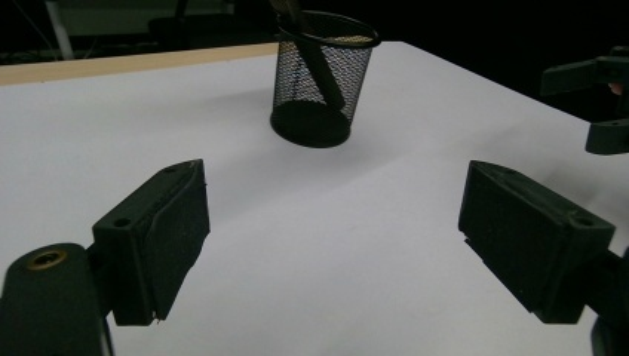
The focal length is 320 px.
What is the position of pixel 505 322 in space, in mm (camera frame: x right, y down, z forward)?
(117, 88, 193)

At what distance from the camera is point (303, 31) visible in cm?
24.9

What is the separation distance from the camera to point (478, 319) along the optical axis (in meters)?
0.192

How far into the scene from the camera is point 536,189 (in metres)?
0.081

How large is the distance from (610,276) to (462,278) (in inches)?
6.44

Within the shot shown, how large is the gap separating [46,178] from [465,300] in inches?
11.38

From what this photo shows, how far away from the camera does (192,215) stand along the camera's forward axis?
3.53 inches

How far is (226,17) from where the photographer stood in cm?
127.5

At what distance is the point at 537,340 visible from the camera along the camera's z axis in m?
0.188

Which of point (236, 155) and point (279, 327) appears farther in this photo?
point (236, 155)

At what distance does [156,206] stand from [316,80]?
21.2 centimetres

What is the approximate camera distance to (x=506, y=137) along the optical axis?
1.295ft

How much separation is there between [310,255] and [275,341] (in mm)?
59

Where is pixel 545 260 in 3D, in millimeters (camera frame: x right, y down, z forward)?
(51, 18, 70)

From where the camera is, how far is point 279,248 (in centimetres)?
20.7

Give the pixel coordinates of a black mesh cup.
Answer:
(321, 82)

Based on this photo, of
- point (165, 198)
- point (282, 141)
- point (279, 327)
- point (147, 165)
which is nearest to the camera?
point (165, 198)
